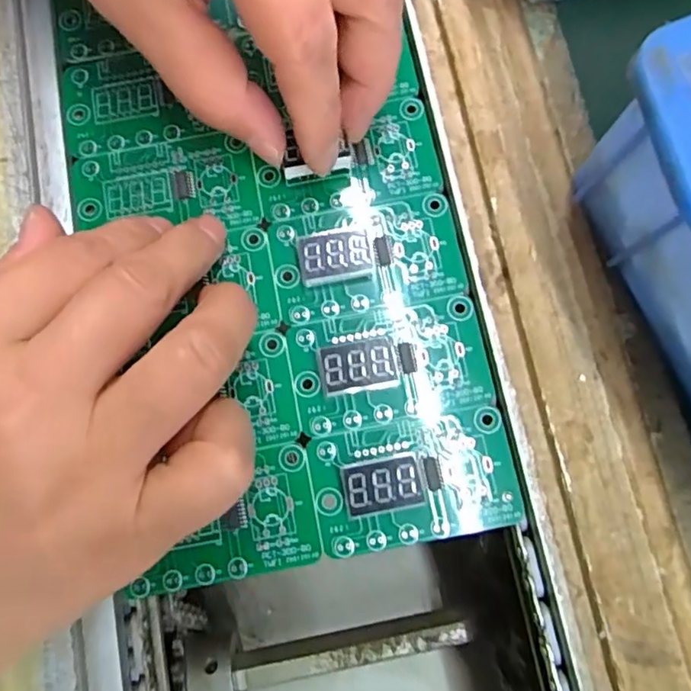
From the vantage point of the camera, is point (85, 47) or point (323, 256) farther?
point (85, 47)

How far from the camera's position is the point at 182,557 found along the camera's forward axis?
17.5 centimetres

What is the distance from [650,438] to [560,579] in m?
0.049

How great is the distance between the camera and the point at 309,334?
187mm

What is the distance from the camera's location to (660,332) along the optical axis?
0.560 feet

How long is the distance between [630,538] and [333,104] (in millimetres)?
148

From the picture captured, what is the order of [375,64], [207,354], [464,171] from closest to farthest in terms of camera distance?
[207,354] → [375,64] → [464,171]

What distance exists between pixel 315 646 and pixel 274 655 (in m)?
0.017

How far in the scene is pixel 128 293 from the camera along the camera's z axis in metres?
0.142

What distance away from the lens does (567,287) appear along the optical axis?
18.1cm

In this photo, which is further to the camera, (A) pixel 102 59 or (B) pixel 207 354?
(A) pixel 102 59

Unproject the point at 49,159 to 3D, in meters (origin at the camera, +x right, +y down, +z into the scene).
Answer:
(-0.100, -0.063, 0.192)

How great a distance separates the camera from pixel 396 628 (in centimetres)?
23.9

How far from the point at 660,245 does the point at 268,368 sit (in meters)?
0.117

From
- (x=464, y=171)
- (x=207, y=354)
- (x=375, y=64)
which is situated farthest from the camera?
(x=464, y=171)

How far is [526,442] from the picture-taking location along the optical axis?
17.8cm

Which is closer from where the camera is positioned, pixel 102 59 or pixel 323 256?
pixel 323 256

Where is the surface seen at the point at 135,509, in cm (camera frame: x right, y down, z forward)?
(-4.9, 3.8, 13.5)

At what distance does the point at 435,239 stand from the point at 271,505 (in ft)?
0.330

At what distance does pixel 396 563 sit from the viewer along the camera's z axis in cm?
28.4

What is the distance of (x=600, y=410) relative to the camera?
17.5cm

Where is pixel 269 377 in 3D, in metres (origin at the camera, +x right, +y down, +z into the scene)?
(-0.024, 0.010, 0.185)

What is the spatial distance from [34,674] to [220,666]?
8.7 centimetres
